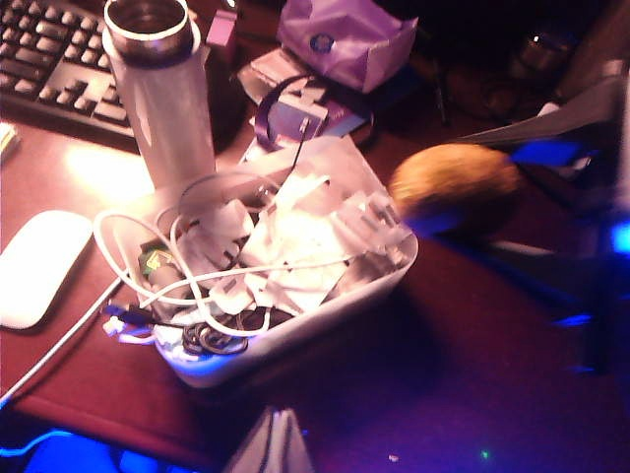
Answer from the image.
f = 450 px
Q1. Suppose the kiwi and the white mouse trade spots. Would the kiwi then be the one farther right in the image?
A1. no

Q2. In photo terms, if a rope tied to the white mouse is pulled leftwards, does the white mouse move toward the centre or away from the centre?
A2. away from the centre

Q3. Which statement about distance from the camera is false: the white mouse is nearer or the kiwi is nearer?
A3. the white mouse is nearer

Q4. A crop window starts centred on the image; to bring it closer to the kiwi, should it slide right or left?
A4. right

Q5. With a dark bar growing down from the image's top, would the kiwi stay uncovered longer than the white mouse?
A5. no

